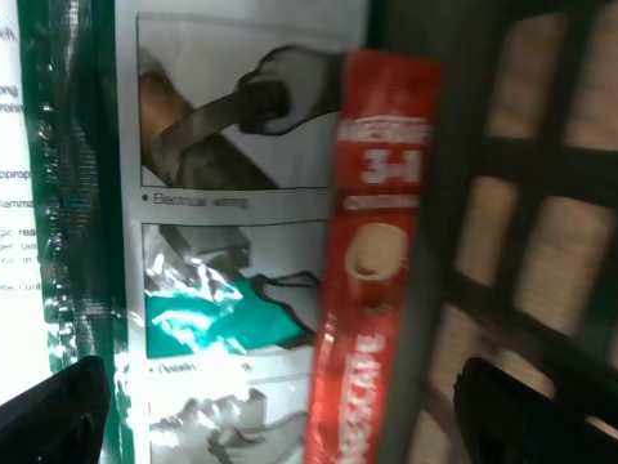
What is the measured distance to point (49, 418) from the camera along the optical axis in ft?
0.234

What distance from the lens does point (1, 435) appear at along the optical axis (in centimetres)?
5.9

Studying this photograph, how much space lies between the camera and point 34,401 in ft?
0.224

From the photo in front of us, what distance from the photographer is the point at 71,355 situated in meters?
0.111

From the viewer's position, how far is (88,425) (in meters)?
0.086

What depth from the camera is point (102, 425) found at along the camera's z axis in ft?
0.310

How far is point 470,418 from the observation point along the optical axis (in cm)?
9.2

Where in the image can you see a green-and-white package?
(211, 193)
